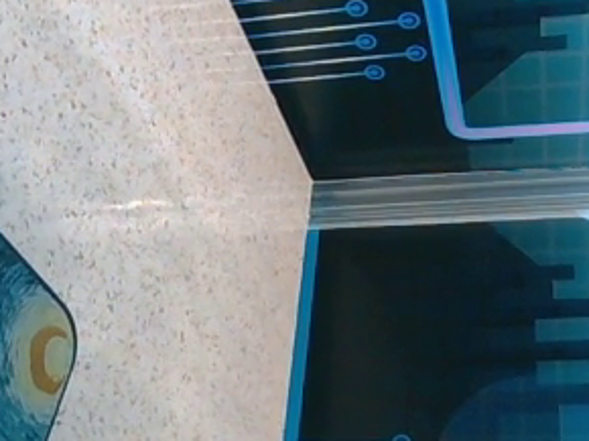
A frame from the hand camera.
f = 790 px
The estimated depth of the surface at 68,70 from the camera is 402 millimeters.
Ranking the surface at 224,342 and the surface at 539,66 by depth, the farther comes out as the surface at 539,66.
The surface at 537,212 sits 782 millimeters from the camera.
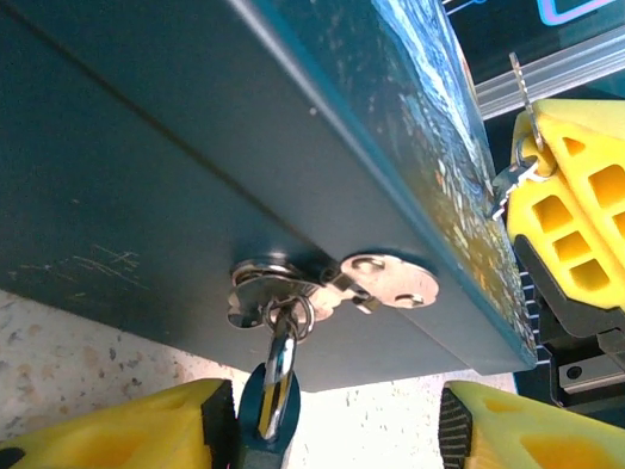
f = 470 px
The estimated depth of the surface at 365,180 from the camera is 56 millimeters.
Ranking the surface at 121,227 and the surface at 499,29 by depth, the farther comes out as the surface at 499,29.
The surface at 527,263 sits 147 millimeters from the camera.
